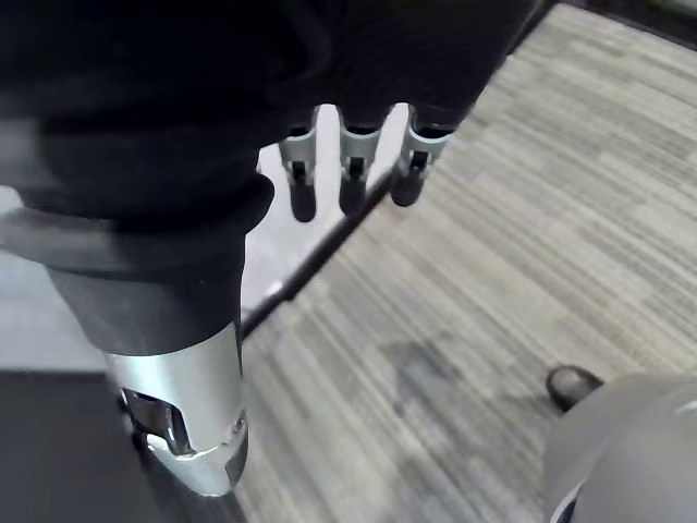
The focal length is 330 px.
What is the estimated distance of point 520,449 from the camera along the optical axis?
490 mm

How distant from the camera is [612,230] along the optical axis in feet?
1.724

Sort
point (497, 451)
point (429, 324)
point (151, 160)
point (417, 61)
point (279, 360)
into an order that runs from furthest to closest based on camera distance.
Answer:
point (279, 360) > point (429, 324) > point (497, 451) > point (417, 61) > point (151, 160)

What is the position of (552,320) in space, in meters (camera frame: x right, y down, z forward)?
(0.338, 0.077, 0.521)

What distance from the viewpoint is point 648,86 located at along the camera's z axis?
22.19 inches

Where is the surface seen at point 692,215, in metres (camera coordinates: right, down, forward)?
(0.530, -0.085, 0.484)

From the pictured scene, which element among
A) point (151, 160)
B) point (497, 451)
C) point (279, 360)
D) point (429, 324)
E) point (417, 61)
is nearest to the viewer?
point (151, 160)

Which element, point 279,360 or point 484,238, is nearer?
point 484,238

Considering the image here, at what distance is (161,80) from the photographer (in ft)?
0.136

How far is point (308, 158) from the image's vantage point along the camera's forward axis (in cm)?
15.9

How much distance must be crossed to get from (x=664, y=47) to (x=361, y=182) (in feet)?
2.537

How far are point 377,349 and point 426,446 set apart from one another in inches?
7.09

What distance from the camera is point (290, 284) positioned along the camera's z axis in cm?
70.3

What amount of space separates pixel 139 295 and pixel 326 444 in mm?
654

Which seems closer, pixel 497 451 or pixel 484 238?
pixel 497 451

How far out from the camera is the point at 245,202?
0.059 m

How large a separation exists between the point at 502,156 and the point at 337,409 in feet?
1.909

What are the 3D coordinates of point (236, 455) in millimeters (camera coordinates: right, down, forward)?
(-33, 60, 108)

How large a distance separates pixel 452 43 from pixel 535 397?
1.873 ft

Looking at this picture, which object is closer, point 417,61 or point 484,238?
point 417,61

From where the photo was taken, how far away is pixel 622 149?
21.83 inches

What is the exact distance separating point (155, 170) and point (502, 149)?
0.722 metres

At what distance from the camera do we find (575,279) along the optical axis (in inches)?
20.71
